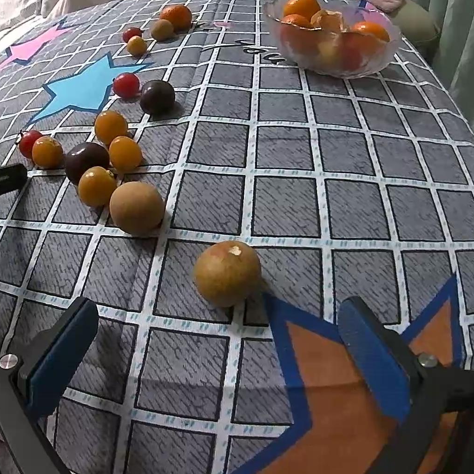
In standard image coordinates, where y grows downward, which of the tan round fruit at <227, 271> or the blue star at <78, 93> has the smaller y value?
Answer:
the blue star
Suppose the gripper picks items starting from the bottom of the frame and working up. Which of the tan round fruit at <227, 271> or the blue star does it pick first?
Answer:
the tan round fruit
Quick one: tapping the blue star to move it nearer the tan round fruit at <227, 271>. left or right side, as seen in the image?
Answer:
left
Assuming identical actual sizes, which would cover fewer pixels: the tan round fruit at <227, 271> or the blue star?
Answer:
the blue star
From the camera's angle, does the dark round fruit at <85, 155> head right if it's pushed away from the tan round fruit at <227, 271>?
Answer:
no
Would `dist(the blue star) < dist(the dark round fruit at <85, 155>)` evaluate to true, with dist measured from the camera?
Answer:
no
